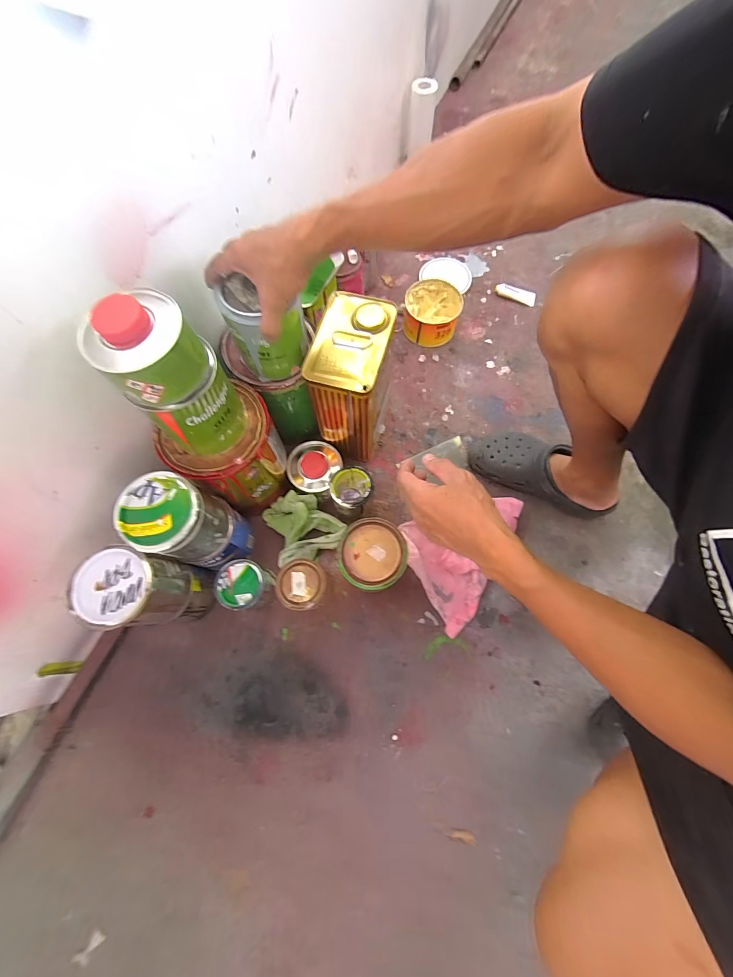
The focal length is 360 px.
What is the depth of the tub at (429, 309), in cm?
80.0
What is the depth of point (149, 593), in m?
0.493
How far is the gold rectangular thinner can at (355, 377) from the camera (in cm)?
63.3
